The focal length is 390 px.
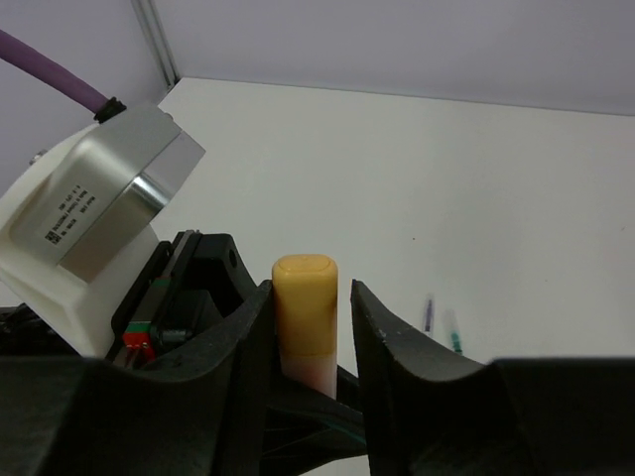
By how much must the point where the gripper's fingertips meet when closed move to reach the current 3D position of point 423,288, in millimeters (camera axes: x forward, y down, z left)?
(332, 40, -135)

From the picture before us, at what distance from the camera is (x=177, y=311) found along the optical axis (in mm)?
127

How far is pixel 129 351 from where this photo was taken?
11.7 cm

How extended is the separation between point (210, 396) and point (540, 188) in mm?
633

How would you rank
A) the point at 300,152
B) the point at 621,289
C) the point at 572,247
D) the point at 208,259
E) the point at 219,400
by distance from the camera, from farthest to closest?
the point at 300,152 → the point at 572,247 → the point at 621,289 → the point at 208,259 → the point at 219,400

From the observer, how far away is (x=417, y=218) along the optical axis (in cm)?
55.3

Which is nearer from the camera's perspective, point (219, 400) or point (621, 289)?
point (219, 400)

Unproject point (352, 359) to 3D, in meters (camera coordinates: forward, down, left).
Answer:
(0.428, 0.133, -0.041)

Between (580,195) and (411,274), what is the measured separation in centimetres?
29.7

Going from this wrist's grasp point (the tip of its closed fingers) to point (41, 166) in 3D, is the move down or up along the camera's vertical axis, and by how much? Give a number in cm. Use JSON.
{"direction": "up", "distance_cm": 3.9}

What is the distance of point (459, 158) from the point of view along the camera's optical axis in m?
0.632

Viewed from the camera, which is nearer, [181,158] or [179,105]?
[181,158]

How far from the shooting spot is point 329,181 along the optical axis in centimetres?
61.2

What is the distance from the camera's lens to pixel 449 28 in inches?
26.28

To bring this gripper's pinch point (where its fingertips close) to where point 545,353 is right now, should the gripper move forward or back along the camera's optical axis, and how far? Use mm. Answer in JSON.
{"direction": "forward", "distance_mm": 271}

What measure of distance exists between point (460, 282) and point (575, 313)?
132mm

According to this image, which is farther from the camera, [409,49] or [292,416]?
[409,49]

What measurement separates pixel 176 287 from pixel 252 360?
0.165ft

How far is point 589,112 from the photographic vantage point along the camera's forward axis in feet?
2.297

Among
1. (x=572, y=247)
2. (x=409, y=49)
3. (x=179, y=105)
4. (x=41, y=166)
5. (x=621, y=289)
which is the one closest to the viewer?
(x=41, y=166)

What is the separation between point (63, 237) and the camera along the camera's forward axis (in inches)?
3.70

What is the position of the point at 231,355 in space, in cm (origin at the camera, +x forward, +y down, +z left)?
(8.1, 2.5, 1.8)

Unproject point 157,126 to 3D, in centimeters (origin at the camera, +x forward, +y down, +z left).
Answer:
(11.0, -3.2, 4.5)

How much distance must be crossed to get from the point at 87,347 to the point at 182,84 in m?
0.840

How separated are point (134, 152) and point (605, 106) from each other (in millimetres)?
859

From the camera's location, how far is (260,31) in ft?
2.476

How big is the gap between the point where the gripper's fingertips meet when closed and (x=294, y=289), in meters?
0.019
